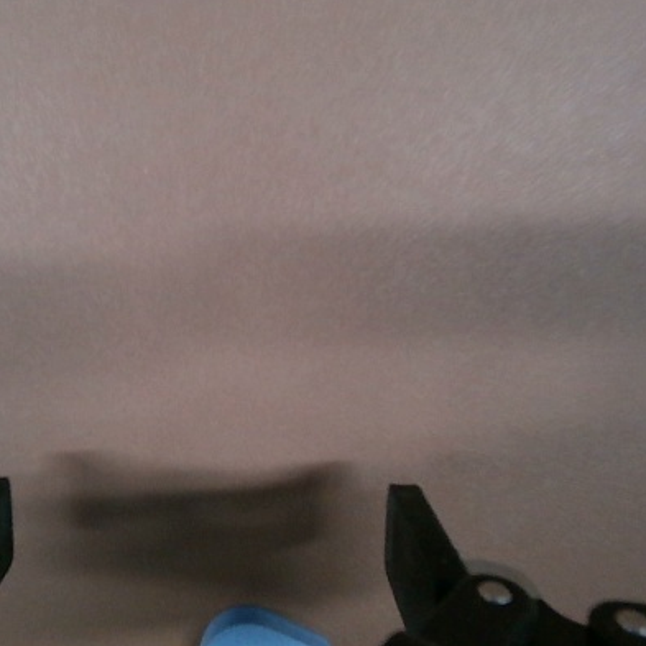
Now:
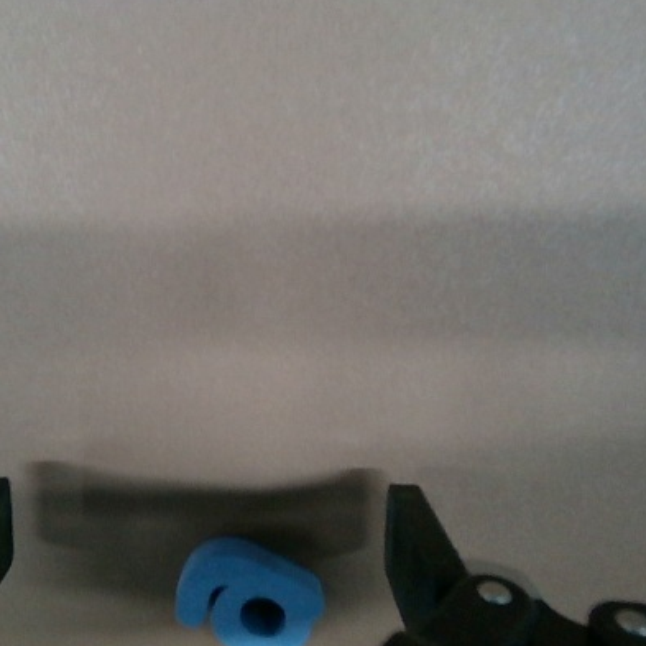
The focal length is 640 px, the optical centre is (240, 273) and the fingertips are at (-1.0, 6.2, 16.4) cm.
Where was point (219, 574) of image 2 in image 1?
[239, 641]
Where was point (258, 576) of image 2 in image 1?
[277, 643]
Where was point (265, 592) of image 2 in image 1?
out of view
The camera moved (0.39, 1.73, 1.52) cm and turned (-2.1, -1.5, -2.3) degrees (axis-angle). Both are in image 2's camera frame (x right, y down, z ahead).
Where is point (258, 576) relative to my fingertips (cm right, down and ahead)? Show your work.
Same point in image 1: (277, 643)
Lens distortion: small
Corrected for the turn = (277, 643) rotated by (2.1, 1.5, 2.3) degrees = (279, 614)
Shift in y = 614 - 576 = 38 px
Pixels from centre = 614 - 273 = 341 px
Depth = (focal length · move down - pixels from centre · move ahead) / shift = (640 · 1.73 - 341 · 1.52) / 38 = (1107.2 - 518.32) / 38 = 588.88 / 38 = 15.5 cm
Right of the camera = (x - centre x) · depth / focal length = (258 - 240) · 15.5 / 640 = 0.4 cm
Down from the camera = (y - centre y) · depth / focal length = (576 - 273) · 15.5 / 640 = 7.3 cm
From the fingertips = (right, down, depth) - fingertips = (0.4, 7.3, 15.5) - (-1.0, 6.2, 16.4) = (1.4, 1.1, -0.9) cm
Between the fingers? maybe
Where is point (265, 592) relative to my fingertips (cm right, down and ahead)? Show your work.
Same point in image 1: out of view, so can't triangulate
Depth by eye ≈ 15.0 cm
Right of the camera = (x - centre x) · depth / focal length = (265 - 240) · 15.0 / 640 = 0.6 cm
Down from the camera = (y - centre y) · depth / focal length = (592 - 273) · 15.0 / 640 = 7.5 cm
From the fingertips = (right, down, depth) - fingertips = (0.6, 7.5, 15.0) - (-1.0, 6.2, 16.4) = (1.6, 1.3, -1.4) cm
Between the fingers? maybe
